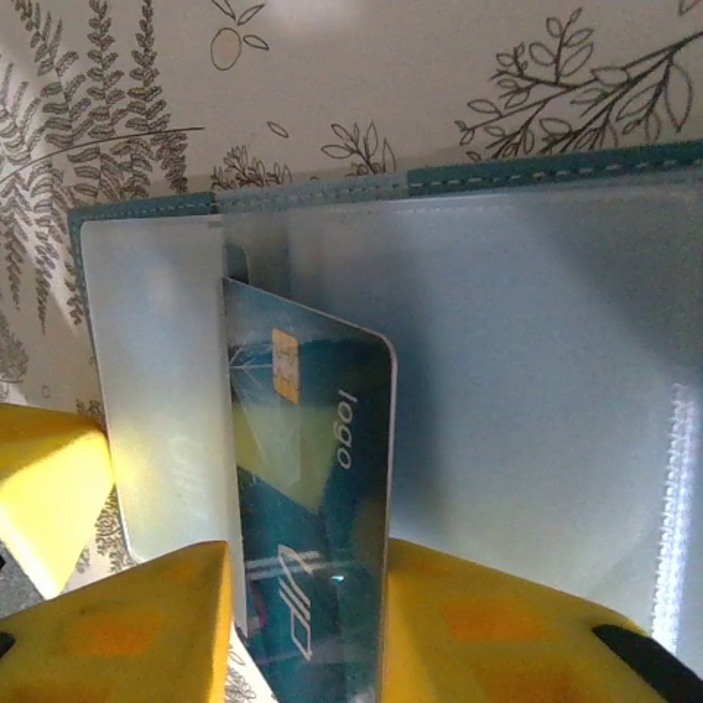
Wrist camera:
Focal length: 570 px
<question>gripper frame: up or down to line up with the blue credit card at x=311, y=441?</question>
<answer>up</answer>
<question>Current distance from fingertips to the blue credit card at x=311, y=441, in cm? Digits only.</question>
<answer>2.2</answer>
